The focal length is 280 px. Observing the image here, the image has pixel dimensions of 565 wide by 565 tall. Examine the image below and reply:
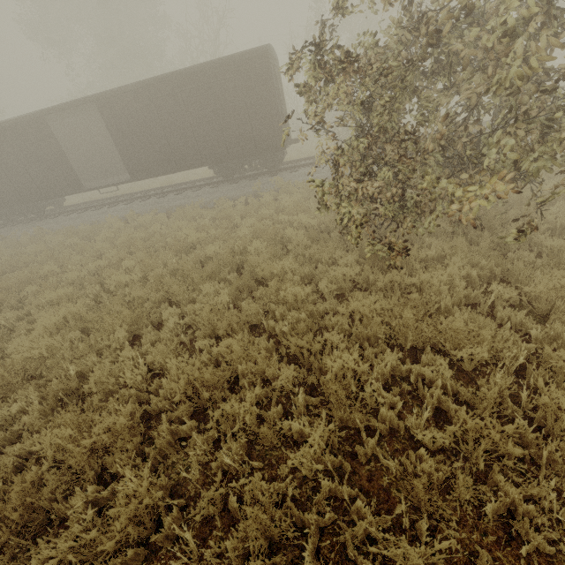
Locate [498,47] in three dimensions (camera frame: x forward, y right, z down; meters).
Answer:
(3.96, 3.02, -3.30)

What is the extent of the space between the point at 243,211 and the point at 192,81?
236 inches

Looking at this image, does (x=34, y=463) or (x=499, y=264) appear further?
(x=499, y=264)

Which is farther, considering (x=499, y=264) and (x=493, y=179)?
(x=499, y=264)

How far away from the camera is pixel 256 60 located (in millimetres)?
11055

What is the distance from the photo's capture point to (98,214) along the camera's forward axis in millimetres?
15516

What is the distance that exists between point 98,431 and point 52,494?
883 mm

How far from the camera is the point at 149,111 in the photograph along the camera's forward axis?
1240cm

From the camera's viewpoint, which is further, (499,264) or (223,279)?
(223,279)

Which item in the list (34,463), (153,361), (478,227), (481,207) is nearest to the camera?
(34,463)

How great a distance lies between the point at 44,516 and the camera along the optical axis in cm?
336

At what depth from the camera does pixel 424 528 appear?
253 cm

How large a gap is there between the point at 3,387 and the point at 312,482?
5634 millimetres

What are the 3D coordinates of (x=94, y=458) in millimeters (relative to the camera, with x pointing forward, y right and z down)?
(3668, -2447, 2287)

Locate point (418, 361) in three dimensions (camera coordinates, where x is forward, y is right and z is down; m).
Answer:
(4.23, 2.03, 1.18)

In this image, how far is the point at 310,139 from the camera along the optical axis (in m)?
24.8

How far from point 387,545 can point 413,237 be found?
19.3 feet

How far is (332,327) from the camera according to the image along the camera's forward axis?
4973 millimetres

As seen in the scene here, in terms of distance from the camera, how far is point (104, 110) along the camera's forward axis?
12.6 metres

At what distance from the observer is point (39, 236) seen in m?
14.0

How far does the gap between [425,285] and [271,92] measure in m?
10.7

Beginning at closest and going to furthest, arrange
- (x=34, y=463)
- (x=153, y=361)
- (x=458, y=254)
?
(x=34, y=463) < (x=153, y=361) < (x=458, y=254)

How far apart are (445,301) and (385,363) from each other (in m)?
1.63
